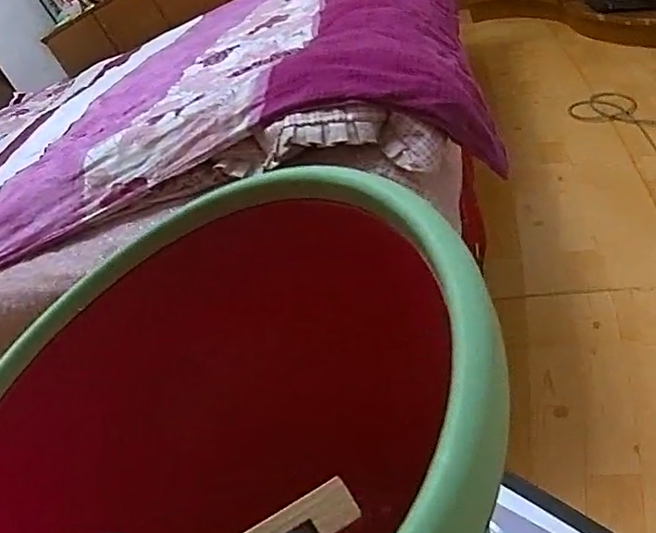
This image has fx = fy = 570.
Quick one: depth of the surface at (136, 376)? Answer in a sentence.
That's 296 mm.
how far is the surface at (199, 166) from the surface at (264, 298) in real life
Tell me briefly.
Estimated: 383 mm.
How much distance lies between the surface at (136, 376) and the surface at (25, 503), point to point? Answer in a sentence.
My estimate is 94 mm.
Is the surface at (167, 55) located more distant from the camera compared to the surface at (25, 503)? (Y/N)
Y.
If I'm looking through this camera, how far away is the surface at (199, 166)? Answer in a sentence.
It's about 635 mm away.
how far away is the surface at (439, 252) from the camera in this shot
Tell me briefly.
Maybe 178 mm.
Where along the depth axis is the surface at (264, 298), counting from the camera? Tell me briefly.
292 mm or so.
